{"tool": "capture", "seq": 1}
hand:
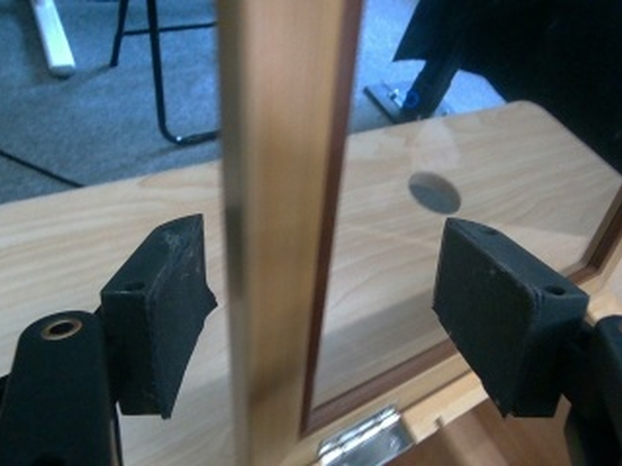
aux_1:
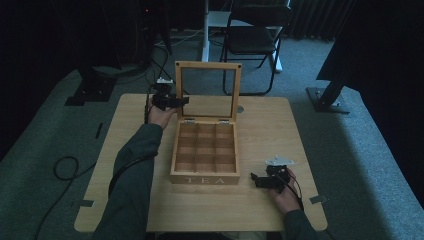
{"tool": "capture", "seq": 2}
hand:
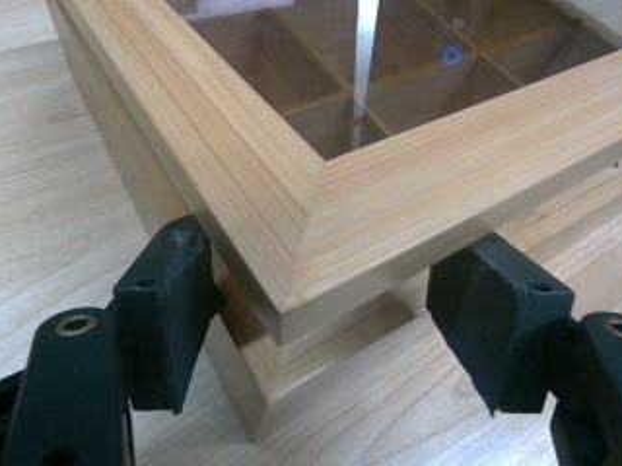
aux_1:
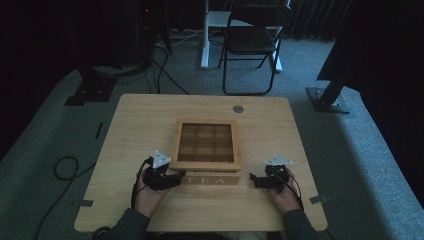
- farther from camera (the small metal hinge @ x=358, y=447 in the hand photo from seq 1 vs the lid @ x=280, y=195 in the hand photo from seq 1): the small metal hinge
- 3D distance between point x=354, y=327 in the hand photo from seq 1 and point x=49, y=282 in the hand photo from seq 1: 18.9 cm
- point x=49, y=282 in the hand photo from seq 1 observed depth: 23.7 cm
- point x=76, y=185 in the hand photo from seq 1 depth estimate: 97.1 cm
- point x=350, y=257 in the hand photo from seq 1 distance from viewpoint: 31.1 cm
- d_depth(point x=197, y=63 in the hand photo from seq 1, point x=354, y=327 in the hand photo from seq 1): 108.7 cm
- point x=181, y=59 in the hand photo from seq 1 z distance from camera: 135.5 cm
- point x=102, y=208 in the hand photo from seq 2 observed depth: 19.7 cm
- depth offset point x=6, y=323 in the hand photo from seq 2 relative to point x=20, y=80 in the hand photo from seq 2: -7.3 cm
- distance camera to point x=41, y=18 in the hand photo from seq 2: 26.9 cm
